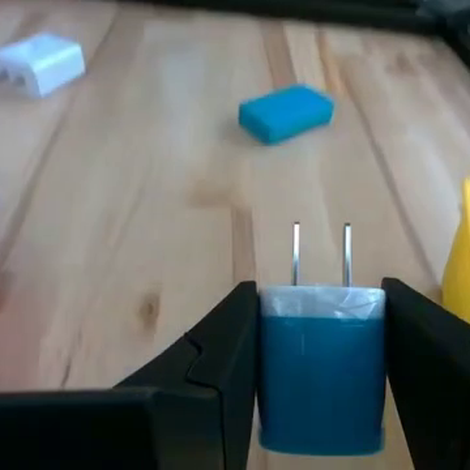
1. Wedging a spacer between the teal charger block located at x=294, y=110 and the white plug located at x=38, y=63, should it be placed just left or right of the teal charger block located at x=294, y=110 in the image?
Left
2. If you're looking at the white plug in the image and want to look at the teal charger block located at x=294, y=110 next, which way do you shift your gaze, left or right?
Right
